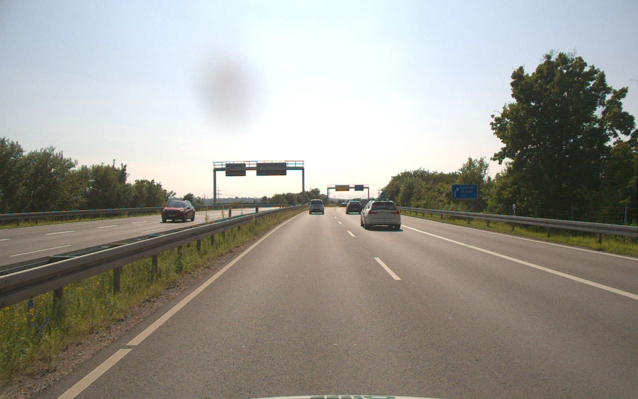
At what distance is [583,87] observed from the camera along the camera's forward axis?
29.8 m

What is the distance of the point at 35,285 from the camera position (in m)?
5.68

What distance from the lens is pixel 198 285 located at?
9.39 m

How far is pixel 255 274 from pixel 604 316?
247 inches

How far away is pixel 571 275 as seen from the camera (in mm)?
11008

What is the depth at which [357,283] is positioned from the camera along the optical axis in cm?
982

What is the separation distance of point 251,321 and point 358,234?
16.7m

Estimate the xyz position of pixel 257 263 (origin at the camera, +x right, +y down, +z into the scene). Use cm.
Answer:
(-158, 152, 1272)

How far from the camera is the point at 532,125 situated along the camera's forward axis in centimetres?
2733

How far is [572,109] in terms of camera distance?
91.5 ft

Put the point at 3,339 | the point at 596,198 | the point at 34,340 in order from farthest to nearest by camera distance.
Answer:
the point at 596,198 → the point at 34,340 → the point at 3,339

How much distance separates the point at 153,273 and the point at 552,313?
6.60m

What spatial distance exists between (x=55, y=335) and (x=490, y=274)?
8.32 meters

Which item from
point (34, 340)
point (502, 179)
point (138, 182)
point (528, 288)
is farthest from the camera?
point (138, 182)

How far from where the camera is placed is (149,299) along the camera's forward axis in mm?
8113

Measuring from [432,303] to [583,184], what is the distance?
20.5 m

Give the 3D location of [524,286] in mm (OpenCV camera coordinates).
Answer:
(3587, 1538, 9594)

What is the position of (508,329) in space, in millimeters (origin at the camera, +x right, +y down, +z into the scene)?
(2206, 1513, 6406)

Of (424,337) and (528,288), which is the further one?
(528,288)

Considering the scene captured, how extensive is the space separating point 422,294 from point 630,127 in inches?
1037

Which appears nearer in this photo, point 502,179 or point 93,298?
point 93,298

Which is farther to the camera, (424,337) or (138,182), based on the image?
(138,182)

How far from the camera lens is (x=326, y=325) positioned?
652 centimetres
